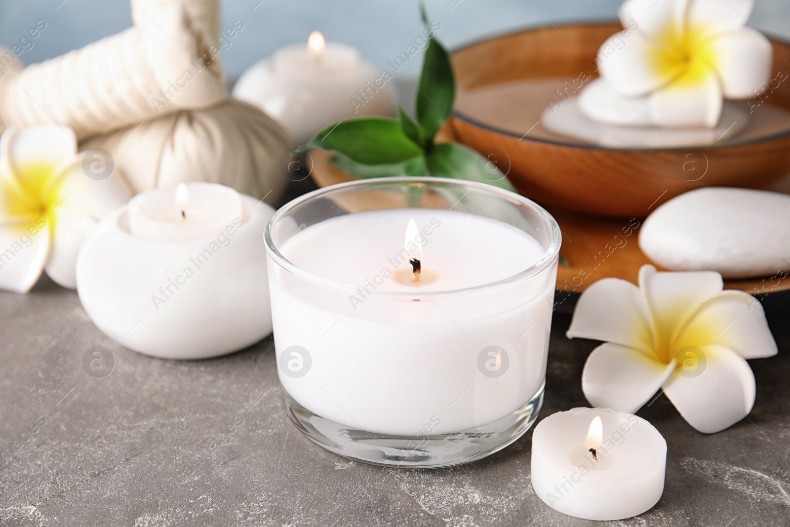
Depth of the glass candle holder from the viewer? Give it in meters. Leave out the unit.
0.351
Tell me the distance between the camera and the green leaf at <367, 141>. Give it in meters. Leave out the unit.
0.491
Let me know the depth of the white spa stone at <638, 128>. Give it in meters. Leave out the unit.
0.480
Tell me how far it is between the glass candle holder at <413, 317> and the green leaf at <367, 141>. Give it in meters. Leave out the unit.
0.156
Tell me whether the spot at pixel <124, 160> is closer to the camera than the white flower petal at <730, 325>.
no
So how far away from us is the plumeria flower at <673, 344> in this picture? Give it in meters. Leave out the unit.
0.408
